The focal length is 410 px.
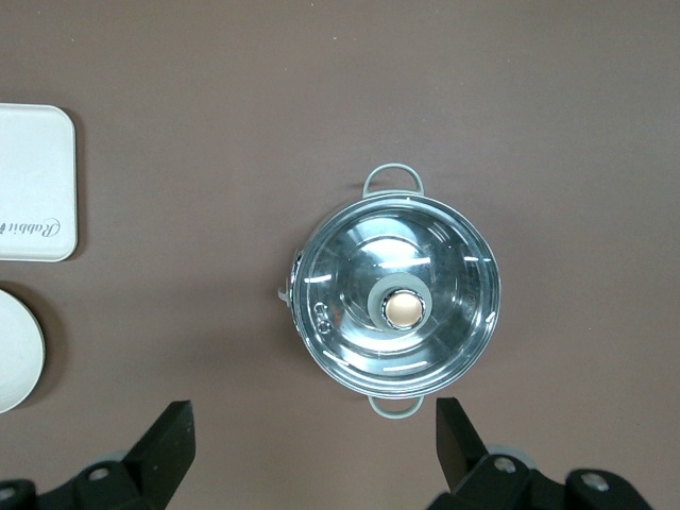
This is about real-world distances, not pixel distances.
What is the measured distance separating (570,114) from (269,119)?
0.431 metres

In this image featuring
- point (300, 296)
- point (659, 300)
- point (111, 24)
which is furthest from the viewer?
point (659, 300)

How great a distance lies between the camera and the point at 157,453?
119mm

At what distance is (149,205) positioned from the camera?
0.593 meters

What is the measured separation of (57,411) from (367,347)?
0.488 metres

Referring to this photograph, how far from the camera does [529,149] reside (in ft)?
1.936

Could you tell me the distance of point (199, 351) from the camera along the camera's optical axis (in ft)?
2.013

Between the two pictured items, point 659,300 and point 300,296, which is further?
point 659,300

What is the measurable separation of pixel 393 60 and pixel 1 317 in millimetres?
680

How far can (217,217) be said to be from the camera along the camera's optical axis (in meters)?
0.596

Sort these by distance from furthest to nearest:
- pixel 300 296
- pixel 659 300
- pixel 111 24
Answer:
pixel 659 300 > pixel 111 24 > pixel 300 296

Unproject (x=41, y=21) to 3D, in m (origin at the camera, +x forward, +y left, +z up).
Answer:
(0.569, 0.419, 0.327)

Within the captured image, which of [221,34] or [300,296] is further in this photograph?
[221,34]

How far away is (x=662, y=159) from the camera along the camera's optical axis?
23.32 inches

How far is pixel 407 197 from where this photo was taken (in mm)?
471

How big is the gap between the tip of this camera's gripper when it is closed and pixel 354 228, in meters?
0.400

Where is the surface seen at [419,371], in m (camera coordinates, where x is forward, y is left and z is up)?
(0.512, -0.095, -0.143)

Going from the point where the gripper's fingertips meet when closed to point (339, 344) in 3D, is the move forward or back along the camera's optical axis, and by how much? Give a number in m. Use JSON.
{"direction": "forward", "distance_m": 0.342}

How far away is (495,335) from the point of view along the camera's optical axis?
0.616 metres

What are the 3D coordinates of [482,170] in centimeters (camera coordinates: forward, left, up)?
(59.2, -20.2, 12.5)

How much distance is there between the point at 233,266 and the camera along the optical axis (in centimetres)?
60.3

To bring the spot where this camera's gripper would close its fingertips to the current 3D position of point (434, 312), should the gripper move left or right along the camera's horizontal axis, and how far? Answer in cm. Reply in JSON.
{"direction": "right", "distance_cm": 13.4}

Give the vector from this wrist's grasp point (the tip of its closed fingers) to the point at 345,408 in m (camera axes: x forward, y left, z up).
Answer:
(0.460, -0.016, -0.171)

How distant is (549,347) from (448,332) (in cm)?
20.0

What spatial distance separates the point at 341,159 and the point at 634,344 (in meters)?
0.522

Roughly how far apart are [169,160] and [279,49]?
0.223 metres
